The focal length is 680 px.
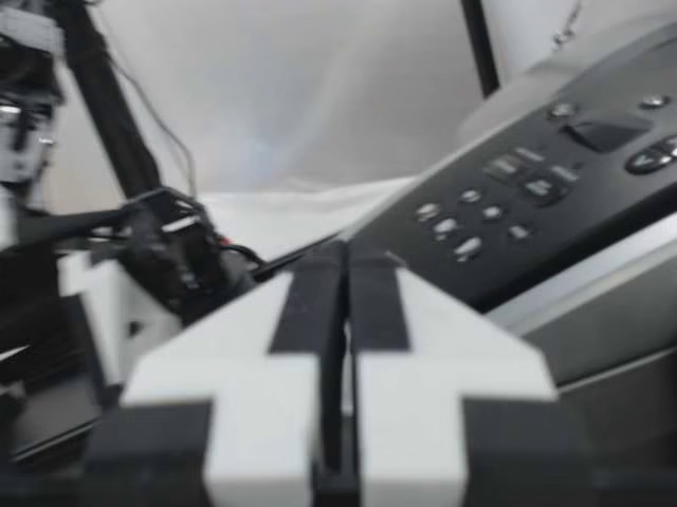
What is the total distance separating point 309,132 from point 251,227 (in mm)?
154

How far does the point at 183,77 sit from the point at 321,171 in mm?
226

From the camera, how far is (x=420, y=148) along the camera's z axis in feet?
3.044

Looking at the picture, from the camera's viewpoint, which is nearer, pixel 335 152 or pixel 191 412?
pixel 191 412

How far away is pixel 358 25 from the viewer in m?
0.851

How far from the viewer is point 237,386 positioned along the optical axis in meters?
0.067

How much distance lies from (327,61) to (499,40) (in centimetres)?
22.7

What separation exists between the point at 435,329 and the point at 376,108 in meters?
0.855

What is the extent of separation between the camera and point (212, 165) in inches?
38.33

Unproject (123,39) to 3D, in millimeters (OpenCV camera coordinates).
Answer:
(-281, -297, 891)

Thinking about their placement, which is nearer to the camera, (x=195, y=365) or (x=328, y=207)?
(x=195, y=365)

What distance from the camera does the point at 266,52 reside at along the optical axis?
879 millimetres

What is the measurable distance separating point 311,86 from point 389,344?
859mm

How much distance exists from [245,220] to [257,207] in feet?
0.107

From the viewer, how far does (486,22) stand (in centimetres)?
75.2

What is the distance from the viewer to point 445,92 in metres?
0.882

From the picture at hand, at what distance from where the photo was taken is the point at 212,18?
0.863 m

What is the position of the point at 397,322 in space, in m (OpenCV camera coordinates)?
(0.007, 0.007, 0.080)

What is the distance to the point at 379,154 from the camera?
0.938 m

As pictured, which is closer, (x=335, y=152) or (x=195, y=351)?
(x=195, y=351)

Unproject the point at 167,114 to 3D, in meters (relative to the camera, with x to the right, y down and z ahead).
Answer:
(-0.235, -0.209, 0.944)
